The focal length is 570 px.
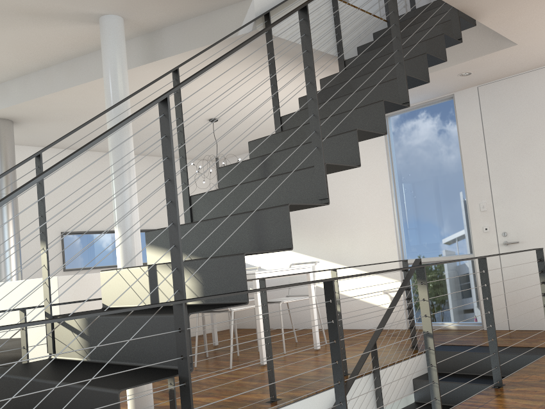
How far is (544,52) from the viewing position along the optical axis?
14.3ft

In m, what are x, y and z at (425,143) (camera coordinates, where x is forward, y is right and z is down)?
(5.55, 1.50, -0.59)

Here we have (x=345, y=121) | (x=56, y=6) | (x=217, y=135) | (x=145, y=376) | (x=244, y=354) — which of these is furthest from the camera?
(x=217, y=135)

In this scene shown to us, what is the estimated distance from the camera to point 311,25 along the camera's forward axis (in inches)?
152

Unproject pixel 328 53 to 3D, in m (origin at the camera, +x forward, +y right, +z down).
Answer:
(3.97, 0.39, -1.05)

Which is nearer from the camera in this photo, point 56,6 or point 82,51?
point 56,6

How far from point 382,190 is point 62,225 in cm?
332

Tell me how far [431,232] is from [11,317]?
371 centimetres

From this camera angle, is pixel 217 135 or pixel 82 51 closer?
pixel 82 51

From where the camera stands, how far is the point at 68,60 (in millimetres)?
4217

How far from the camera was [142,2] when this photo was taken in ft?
11.2

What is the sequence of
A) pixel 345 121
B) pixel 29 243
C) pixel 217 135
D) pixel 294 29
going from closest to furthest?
pixel 345 121 → pixel 294 29 → pixel 29 243 → pixel 217 135

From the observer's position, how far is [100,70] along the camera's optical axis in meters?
4.06

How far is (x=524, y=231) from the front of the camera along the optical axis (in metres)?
4.81

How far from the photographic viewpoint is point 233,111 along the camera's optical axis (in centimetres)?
522

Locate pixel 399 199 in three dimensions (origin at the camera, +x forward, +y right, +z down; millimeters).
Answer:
(5743, 1295, -55)

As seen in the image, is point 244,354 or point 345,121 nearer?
point 345,121

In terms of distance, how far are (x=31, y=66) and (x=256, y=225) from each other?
9.55ft

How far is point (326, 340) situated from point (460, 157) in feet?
6.94

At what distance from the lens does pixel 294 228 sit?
6630mm

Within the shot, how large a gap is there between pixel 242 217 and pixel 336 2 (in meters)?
2.43

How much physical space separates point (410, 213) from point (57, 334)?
409 cm

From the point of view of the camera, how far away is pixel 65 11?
346 centimetres
